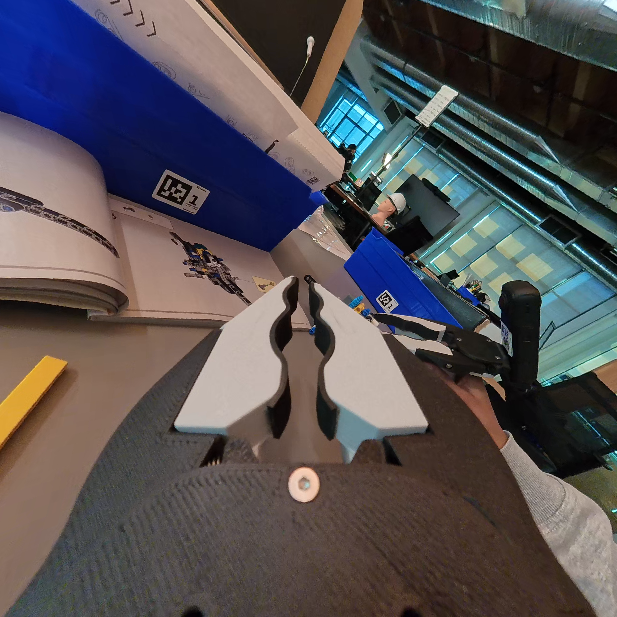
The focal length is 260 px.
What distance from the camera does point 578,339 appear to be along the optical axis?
16.380ft

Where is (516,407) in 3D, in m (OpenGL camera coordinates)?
(1.556, -0.740, -1.932)

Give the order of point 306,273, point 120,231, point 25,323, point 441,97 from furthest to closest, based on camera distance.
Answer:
point 441,97
point 306,273
point 120,231
point 25,323

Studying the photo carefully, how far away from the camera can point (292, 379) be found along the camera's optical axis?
220 mm

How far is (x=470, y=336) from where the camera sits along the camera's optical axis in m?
0.34

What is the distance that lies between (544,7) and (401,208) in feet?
5.58

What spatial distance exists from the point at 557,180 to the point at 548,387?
160.41 inches

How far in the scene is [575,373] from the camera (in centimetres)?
468.9

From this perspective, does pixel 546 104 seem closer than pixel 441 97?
No

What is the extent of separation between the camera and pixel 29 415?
10.1 cm

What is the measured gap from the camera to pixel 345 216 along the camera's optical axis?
299.0 cm

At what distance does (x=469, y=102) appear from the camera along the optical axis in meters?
4.32

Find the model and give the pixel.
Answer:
(359, 305)

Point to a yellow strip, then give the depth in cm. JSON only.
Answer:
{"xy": [30, 394], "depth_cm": 9.9}

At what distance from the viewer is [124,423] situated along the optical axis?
0.07 meters

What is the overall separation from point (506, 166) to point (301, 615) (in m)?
6.39

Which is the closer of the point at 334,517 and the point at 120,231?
the point at 334,517

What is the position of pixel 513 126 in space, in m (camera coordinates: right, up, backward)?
(3.135, 2.781, -3.955)

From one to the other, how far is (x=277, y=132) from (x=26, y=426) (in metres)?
0.24
